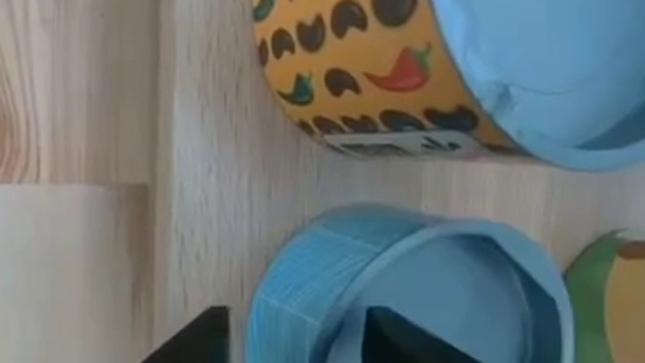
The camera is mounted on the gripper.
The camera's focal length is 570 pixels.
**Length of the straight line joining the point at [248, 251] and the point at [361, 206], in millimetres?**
Roughly 29mm.

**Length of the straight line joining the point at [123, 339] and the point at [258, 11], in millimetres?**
Roughly 99mm.

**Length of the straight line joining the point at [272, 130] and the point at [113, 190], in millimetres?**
Roughly 56mm.

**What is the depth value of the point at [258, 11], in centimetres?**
Close to 12cm.

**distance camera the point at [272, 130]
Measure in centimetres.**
I'd say 13cm.

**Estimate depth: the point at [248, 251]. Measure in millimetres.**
Looks like 126mm.

